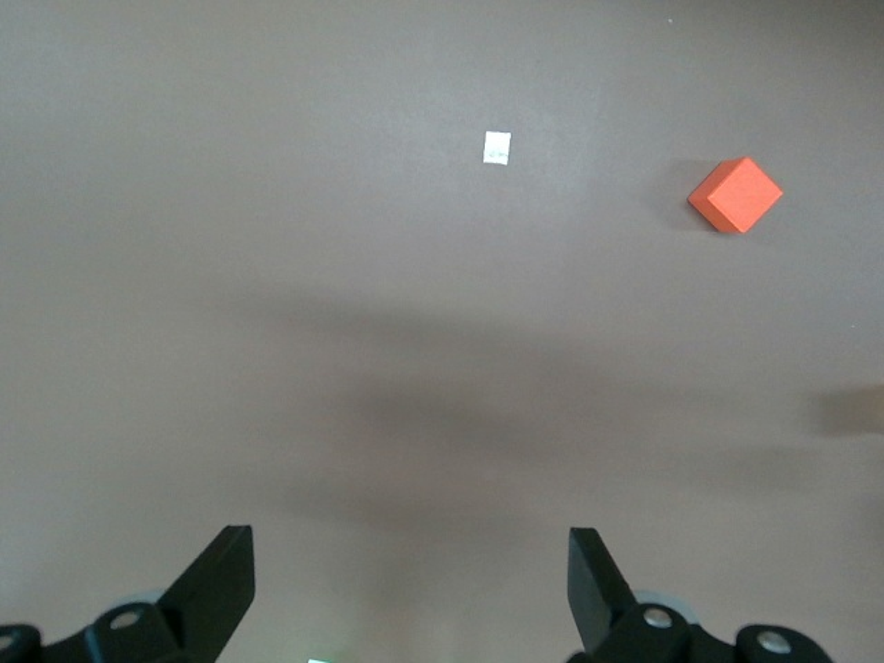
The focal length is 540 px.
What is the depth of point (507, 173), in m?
0.530
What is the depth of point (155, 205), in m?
0.550
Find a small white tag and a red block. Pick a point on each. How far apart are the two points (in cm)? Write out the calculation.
Small white tag: at (495, 138), depth ≈ 52.2 cm
Red block: at (735, 196), depth ≈ 48.1 cm
Offset in the image plane ≈ 22.4 cm
Depth offset = 52.2 − 48.1 = 4.1 cm
Straight-line distance = √(offset in the image plane² + depth offset²) = √(22.4² + 4.1²) = 22.8 cm
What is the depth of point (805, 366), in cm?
56.3
